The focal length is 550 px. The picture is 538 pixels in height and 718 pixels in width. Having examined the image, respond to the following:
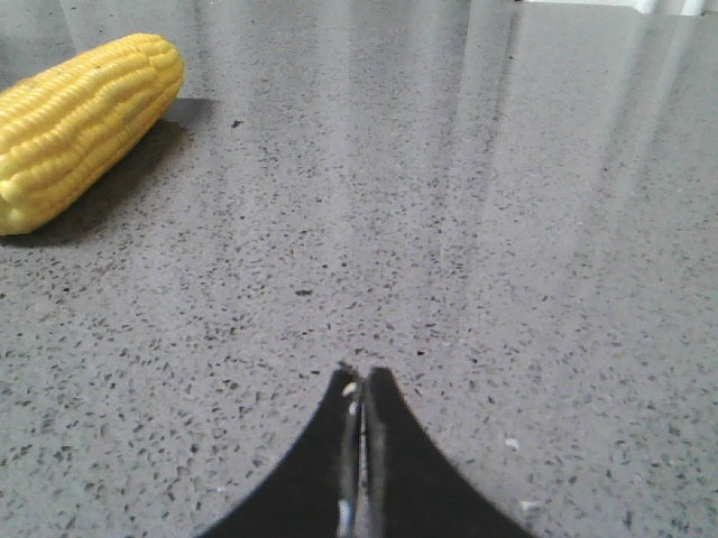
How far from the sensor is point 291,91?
362 millimetres

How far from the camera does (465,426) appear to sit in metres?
0.160

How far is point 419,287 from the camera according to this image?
20.8 centimetres

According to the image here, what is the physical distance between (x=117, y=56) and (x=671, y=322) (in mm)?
268

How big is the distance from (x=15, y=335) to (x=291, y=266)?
0.095m

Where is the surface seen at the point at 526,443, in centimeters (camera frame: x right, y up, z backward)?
(4.6, -5.3, -15.6)

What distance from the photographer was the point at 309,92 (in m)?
0.363

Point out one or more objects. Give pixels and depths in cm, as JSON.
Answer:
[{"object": "corn", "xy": [80, 124], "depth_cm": 22.7}]

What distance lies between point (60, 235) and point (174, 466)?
0.125 meters

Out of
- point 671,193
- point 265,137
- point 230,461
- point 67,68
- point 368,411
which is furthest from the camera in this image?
point 265,137

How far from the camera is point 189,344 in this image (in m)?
0.181

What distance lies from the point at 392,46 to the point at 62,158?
0.999 feet

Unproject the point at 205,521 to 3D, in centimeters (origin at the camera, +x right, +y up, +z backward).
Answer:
(-3.8, -6.4, -13.5)

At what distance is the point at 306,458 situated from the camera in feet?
0.244

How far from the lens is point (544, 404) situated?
0.167 meters

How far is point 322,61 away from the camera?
415mm

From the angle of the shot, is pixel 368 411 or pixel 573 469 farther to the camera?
pixel 573 469

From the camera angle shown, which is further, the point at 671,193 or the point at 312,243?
the point at 671,193
